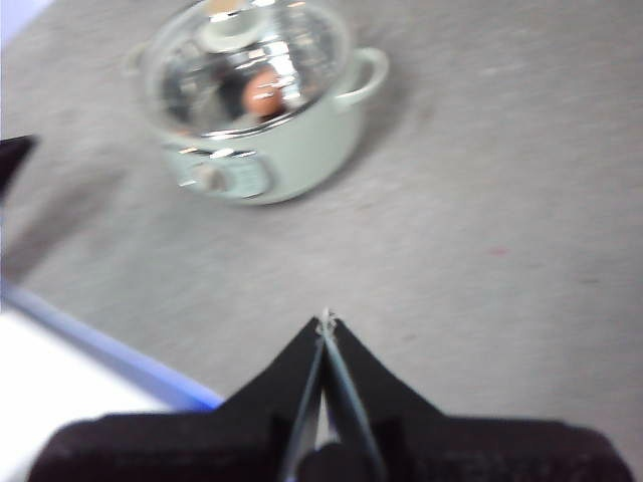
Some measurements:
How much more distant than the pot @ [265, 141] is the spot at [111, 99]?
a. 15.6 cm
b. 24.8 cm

b

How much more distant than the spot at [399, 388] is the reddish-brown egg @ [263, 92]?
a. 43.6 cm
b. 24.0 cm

a

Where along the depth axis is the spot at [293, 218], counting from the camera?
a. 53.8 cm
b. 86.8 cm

a

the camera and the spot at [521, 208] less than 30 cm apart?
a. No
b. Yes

a

